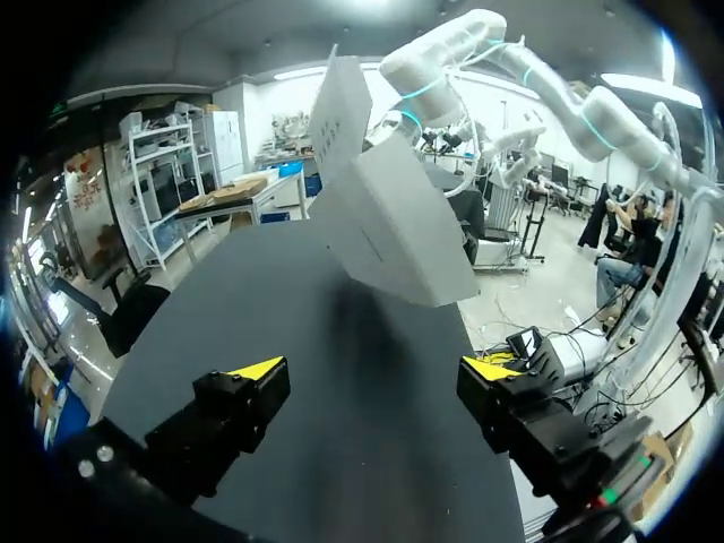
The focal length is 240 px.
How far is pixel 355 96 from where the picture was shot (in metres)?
0.173

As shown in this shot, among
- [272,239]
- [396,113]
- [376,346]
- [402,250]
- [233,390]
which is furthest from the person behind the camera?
[272,239]

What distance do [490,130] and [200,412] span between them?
1564 millimetres

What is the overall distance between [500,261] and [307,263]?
1633 millimetres

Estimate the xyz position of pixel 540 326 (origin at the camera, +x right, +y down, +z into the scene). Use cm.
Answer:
(114.3, 31.7, 131.3)

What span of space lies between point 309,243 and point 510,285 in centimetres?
164.1

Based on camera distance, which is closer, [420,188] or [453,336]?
[420,188]

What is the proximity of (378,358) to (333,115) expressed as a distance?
32.3 cm

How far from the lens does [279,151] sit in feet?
12.297

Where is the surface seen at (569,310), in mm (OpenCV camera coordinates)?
(1551, 241, 1392)

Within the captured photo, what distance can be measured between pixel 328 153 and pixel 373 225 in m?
0.140

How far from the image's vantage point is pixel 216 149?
8.614 ft

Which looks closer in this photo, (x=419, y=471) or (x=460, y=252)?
(x=460, y=252)

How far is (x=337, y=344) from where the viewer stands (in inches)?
14.24

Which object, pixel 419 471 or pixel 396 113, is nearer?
pixel 419 471

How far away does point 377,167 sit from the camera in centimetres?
15.1

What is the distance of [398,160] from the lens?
146 millimetres

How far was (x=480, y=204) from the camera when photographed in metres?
1.202

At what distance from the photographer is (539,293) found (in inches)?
62.04

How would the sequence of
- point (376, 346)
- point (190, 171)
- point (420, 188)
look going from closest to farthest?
point (420, 188) → point (376, 346) → point (190, 171)

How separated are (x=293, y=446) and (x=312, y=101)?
16.103 feet

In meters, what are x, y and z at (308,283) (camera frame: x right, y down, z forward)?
(-0.138, 0.007, 0.498)

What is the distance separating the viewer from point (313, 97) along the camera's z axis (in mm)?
3403
